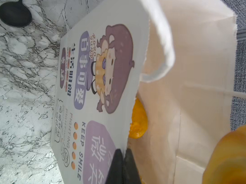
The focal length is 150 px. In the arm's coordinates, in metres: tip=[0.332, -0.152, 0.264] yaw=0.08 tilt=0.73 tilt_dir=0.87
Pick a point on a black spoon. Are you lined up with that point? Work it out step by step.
Black spoon: at (15, 13)
Going straight down, the gripper lands at: (91, 135)
Gap right in the picture ≈ -0.061 m
Gap up in the picture ≈ 0.152 m
Picture right, in the arm's axes = (cos(yaw), sin(yaw)) = (cos(0.08), sin(0.08)) = (0.997, 0.080)
Picture up, in the arm's axes = (-sin(yaw), cos(yaw)) = (-0.080, 0.997)
Move = gap right × picture right + gap up × picture up = -0.061 × (0.997, 0.080) + 0.152 × (-0.080, 0.997) = (-0.073, 0.147) m
New position = tip + move = (0.332, -0.152) + (-0.073, 0.147) = (0.259, -0.005) m
Length of the move = √((-0.073)² + 0.147²) = 0.164 m
Lined up (within 0.02 m)? 0.164 ≥ 0.02, so no
